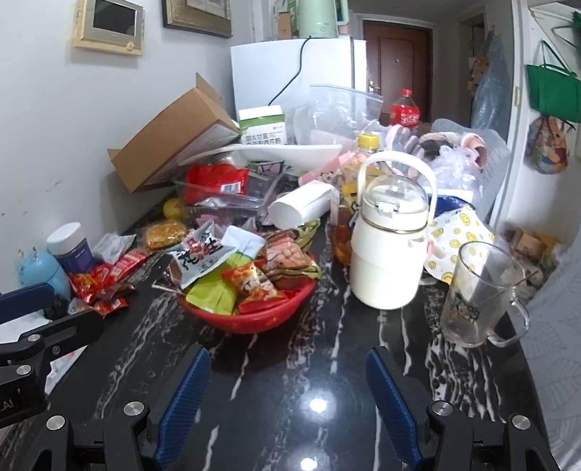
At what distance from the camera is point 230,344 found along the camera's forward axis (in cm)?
32.3

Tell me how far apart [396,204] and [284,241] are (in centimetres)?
13.6

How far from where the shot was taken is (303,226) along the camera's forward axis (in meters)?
0.376

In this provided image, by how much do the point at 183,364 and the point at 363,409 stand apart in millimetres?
222

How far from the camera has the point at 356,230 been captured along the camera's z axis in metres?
0.345

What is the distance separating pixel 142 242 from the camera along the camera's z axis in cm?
51.9

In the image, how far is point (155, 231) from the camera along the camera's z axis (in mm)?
532

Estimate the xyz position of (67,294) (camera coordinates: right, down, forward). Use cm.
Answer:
(-36.7, 8.4, 36.6)

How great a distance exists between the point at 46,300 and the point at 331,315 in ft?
1.037

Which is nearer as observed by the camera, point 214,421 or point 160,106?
point 214,421

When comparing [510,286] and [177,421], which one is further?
[510,286]

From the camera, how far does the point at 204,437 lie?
0.217 metres

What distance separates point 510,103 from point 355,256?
1926 millimetres

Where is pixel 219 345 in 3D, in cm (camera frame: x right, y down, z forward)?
(-8.6, 13.1, 32.2)

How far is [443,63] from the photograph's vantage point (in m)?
2.641

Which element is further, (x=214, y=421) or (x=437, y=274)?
(x=437, y=274)

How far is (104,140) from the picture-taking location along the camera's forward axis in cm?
53.0

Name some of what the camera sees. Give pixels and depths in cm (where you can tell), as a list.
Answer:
- glass mug (478, 296)
- yellow packet (163, 233): 52.5 cm
- red basket (276, 315): 29.3 cm
- cream jug (389, 254): 31.0 cm
